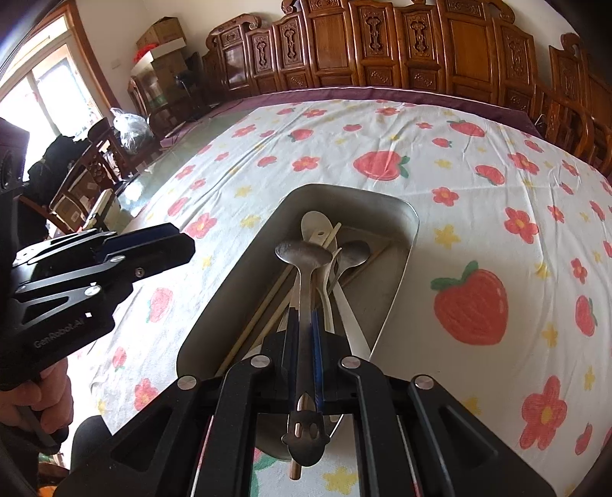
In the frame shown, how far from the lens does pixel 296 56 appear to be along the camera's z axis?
3.156 ft

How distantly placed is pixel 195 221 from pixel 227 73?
158.4 centimetres

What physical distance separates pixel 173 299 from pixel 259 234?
0.485 ft

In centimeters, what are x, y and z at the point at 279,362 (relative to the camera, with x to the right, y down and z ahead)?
(-1.0, 3.9, 8.3)

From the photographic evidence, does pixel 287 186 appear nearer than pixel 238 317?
No

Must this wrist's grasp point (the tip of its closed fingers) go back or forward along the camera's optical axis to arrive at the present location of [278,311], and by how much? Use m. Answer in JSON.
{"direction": "forward", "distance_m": 0.077}

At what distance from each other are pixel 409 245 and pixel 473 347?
0.111 metres

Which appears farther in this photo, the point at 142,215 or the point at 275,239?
the point at 142,215

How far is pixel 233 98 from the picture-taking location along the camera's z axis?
135.4 cm

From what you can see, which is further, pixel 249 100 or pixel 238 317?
pixel 249 100

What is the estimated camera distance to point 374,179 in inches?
11.27

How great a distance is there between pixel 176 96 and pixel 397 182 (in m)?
1.802

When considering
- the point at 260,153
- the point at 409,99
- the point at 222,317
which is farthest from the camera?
the point at 409,99

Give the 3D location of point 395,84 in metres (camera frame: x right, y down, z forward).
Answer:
(0.439, -0.841, 0.848)

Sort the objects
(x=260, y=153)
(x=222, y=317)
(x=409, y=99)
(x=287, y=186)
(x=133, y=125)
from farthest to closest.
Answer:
(x=133, y=125) → (x=409, y=99) → (x=260, y=153) → (x=287, y=186) → (x=222, y=317)

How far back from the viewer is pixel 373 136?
35.8 centimetres

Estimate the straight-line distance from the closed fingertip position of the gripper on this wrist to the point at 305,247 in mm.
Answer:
58

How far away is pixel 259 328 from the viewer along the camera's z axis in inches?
7.97

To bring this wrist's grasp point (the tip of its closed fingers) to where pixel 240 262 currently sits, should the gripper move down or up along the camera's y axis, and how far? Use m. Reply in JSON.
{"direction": "up", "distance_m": 0.033}

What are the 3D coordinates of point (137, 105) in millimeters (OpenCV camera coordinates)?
(-1332, -1222, 1223)

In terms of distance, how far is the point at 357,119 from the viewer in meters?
0.415

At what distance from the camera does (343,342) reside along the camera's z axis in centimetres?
9.7

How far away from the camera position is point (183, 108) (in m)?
1.273

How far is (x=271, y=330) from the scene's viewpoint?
20.0 cm

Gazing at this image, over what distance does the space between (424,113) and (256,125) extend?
405 mm

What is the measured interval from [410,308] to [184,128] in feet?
5.036

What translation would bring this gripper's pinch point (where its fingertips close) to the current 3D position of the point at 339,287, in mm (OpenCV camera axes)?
(28, -12, 62)
